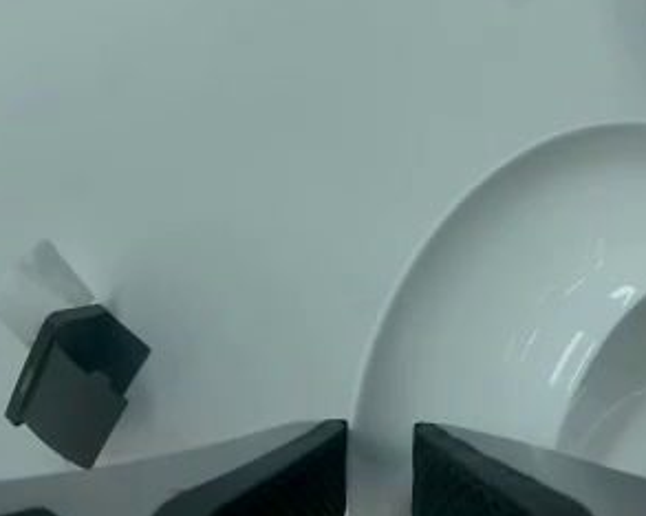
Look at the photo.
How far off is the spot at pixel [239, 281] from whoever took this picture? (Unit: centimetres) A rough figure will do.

46

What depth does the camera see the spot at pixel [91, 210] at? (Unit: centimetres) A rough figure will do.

47

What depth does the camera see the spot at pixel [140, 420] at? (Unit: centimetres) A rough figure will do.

45

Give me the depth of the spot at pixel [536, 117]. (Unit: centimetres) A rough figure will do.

46

